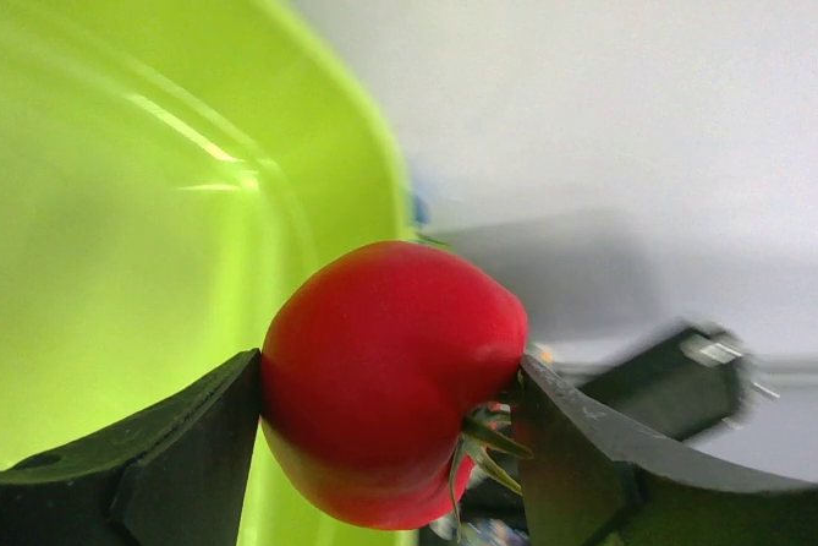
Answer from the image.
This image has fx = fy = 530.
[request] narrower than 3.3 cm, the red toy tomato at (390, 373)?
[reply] Nope.
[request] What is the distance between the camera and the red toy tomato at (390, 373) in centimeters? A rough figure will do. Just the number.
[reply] 12
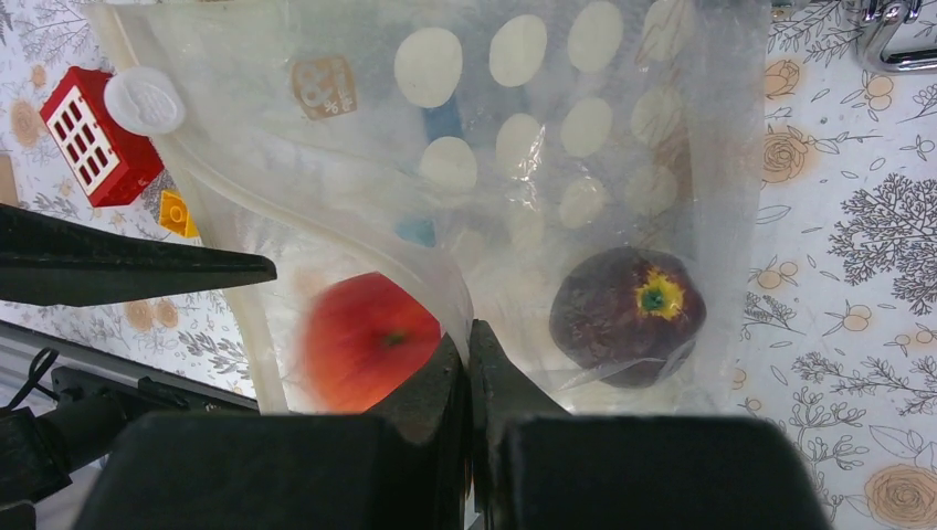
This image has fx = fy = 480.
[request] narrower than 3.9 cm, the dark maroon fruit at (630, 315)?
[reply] Nope.
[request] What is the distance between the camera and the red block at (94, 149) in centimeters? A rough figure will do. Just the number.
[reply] 39
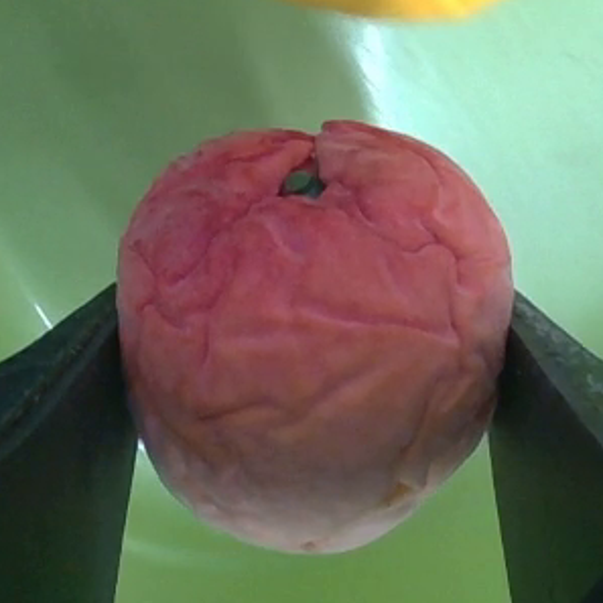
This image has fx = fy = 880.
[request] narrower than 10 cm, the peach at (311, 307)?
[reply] Yep.
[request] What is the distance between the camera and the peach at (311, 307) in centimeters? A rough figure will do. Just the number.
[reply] 10
